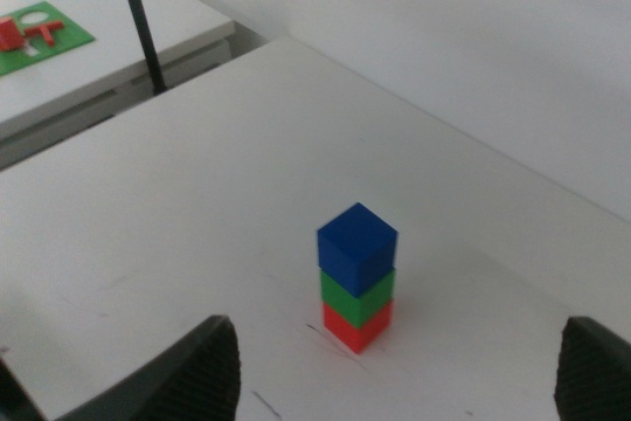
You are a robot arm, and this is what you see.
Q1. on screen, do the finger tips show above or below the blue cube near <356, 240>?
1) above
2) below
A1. 2

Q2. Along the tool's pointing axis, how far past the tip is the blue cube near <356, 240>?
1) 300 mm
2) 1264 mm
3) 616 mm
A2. 1

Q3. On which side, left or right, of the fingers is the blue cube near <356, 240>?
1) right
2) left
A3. 2

